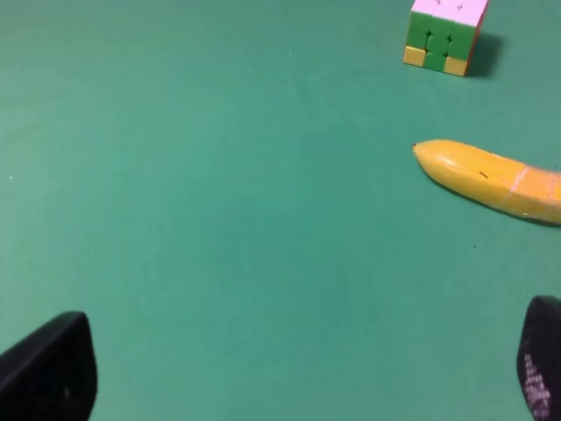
Distance of pixel 36,50 from the lens?
51.5 centimetres
Between pixel 421,139 and pixel 275,381, which is at greater depth?
pixel 421,139
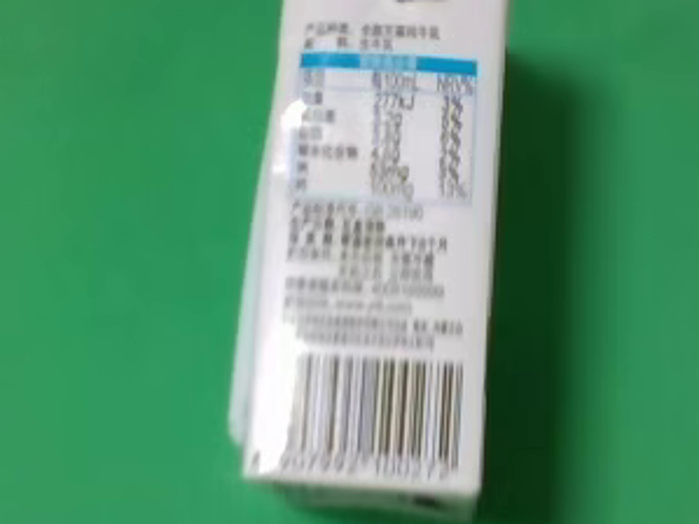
Distance of pixel 421,436 from the lens?
23.4 centimetres
Between pixel 676,17 and pixel 410,288, which is at greater depth?
pixel 676,17
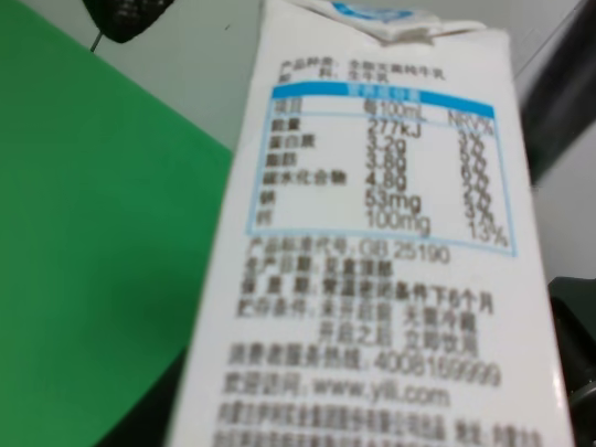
Distance of pixel 435,238 from the lens?
7.2 centimetres
Between pixel 155,187 and pixel 528,375, which is at greater depth?
pixel 155,187
